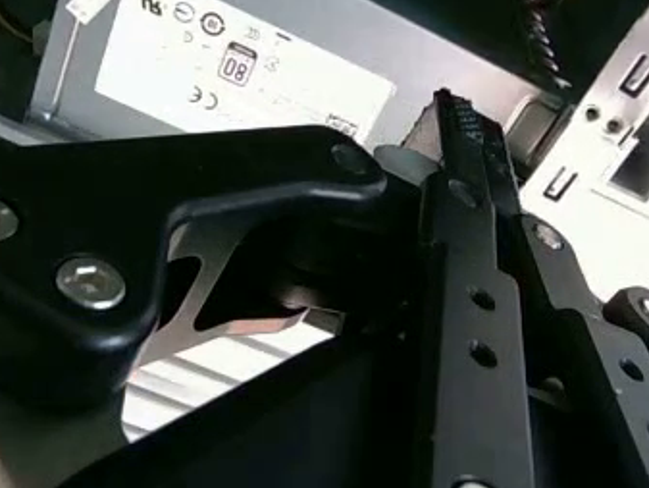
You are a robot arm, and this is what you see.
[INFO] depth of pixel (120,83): 22.5 centimeters
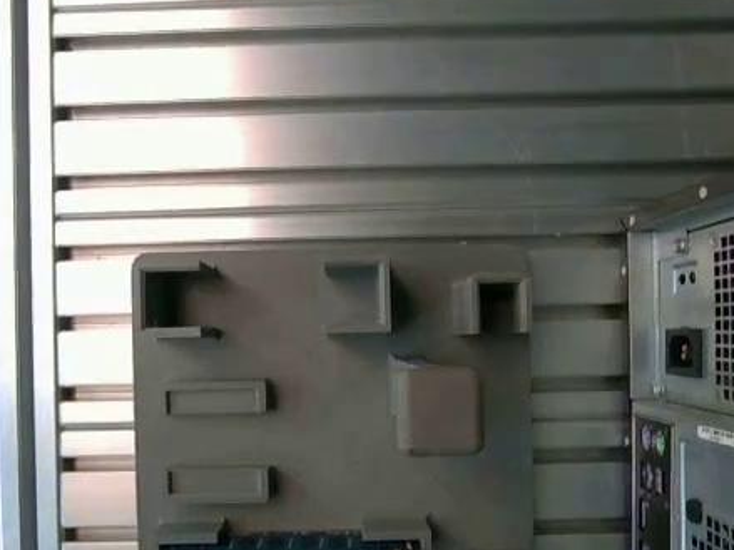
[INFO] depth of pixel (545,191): 38.0 centimeters
